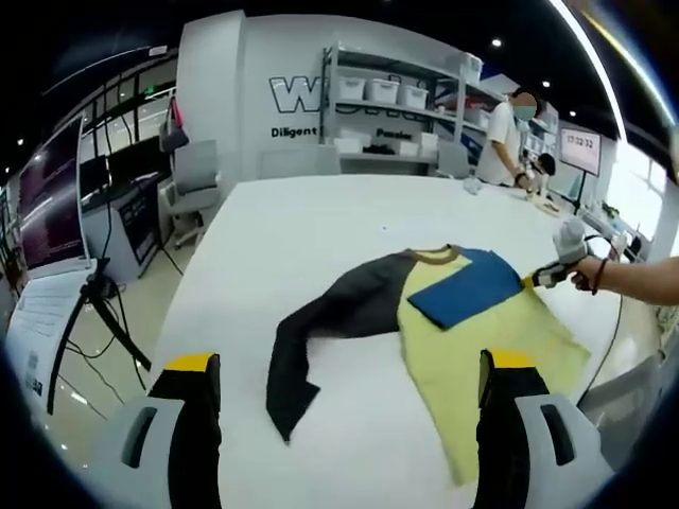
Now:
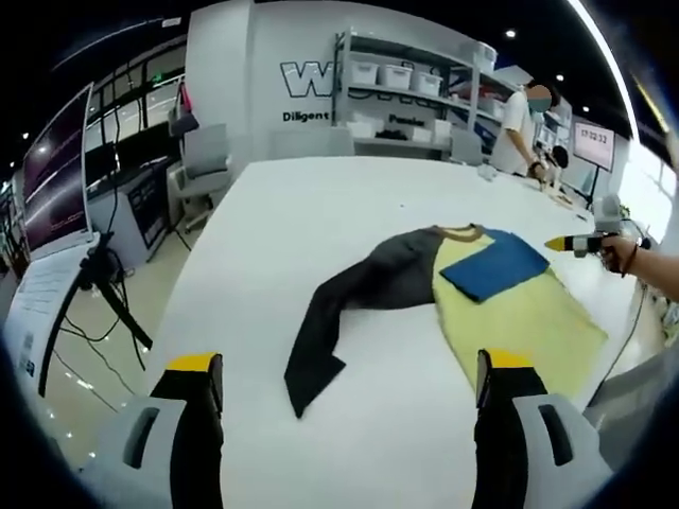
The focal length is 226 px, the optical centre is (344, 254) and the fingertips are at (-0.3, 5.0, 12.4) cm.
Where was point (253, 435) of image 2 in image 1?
[241, 454]
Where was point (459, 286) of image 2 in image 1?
[426, 313]
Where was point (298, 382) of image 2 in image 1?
[278, 406]
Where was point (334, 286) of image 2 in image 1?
[297, 317]
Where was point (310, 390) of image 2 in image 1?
[290, 413]
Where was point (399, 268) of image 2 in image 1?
[363, 297]
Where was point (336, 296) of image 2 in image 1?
[299, 326]
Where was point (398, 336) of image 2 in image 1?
[363, 364]
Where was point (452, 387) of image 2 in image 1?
[415, 415]
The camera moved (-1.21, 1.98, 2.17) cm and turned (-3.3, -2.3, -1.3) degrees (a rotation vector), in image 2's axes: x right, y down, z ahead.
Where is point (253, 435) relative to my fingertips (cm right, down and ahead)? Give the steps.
In image 1: (241, 454)
Lens distortion: too large to triangulate
Depth by eye ≈ 14.9 cm
Right of the camera ≈ -8.7 cm
Down from the camera ≈ 17.2 cm
Offset = (right, down, depth) − fingertips = (-8.7, 17.2, 14.9) − (-0.3, 5.0, 12.4) = (-8.4, 12.2, 2.5) cm
Would closing now pinch that exact spot? no
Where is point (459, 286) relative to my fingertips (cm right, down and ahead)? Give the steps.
In image 1: (426, 313)
Lens distortion: too large to triangulate
Depth by eye ≈ 31.1 cm
Right of the camera ≈ 17.7 cm
Down from the camera ≈ 5.0 cm
Offset = (right, down, depth) − fingertips = (17.7, 5.0, 31.1) − (-0.3, 5.0, 12.4) = (18.0, 0.0, 18.7) cm
Would closing now pinch that exact spot? no
